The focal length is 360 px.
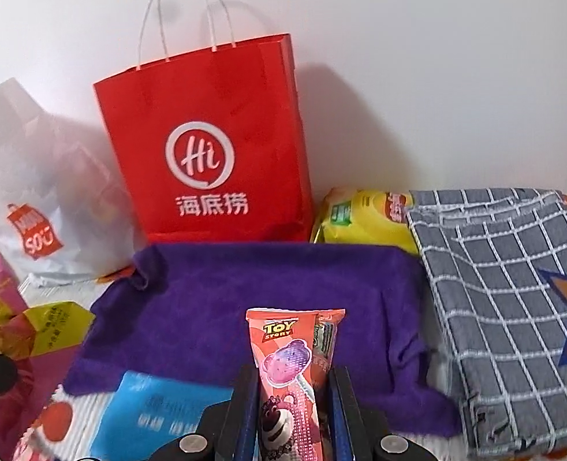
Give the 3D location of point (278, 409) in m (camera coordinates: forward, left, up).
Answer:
(0.091, 0.002, -0.050)

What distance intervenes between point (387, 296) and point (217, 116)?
0.264 metres

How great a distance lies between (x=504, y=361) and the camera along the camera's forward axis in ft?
0.830

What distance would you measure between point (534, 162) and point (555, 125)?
0.073 meters

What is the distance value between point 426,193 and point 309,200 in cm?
15.7

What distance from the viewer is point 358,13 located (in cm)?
39.3

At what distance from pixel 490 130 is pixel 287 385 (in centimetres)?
49.7

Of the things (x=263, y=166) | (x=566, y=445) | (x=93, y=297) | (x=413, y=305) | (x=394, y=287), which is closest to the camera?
(x=566, y=445)

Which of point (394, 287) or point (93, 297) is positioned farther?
point (93, 297)

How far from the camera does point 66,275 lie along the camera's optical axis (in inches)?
18.72

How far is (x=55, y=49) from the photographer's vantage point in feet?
1.434

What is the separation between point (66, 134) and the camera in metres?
0.423

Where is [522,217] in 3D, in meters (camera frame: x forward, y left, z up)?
(0.382, -0.303, 0.028)

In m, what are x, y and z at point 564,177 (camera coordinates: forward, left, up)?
(0.448, -0.457, 0.109)

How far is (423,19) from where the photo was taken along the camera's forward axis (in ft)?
1.250

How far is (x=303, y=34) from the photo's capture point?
1.372 feet

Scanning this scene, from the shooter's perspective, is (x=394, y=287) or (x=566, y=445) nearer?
(x=566, y=445)

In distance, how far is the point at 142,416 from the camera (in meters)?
0.227

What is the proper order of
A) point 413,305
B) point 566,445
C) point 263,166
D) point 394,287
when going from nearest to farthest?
point 566,445
point 413,305
point 394,287
point 263,166

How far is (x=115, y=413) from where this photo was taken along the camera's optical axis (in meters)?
0.231

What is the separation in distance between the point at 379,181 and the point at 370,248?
14.5cm

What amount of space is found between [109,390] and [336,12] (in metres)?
0.515

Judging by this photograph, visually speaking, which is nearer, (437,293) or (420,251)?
(437,293)
